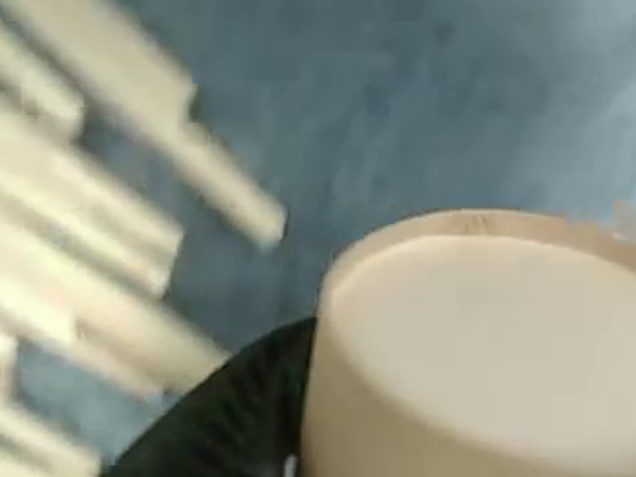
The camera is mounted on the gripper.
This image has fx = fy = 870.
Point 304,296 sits 17.0 cm from the camera.
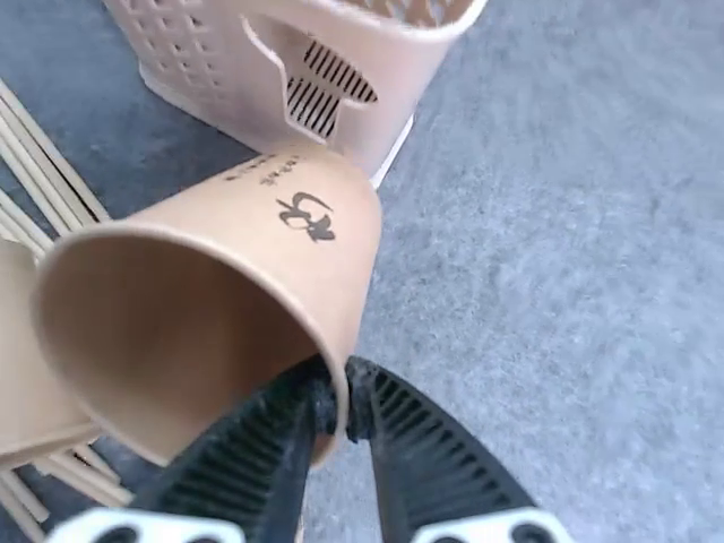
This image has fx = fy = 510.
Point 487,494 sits 8.4 cm from the camera.
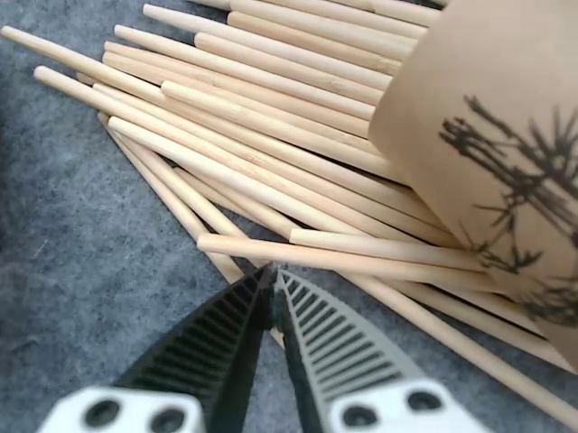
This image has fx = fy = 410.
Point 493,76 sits 7.5 cm from the camera.
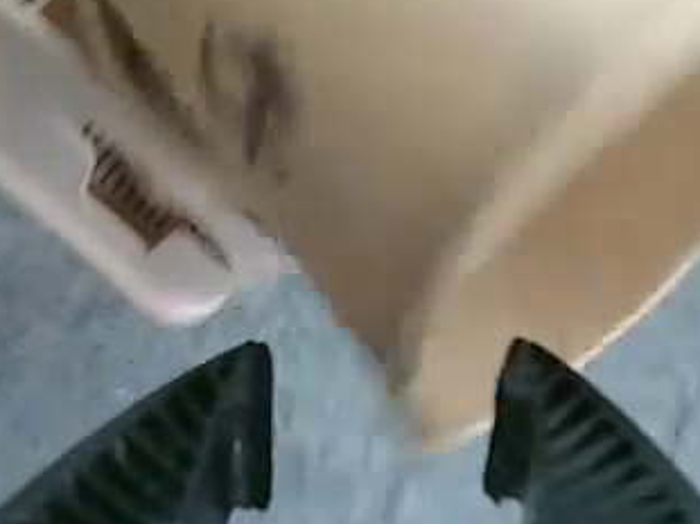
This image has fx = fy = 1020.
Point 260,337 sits 32.5 cm from the camera.
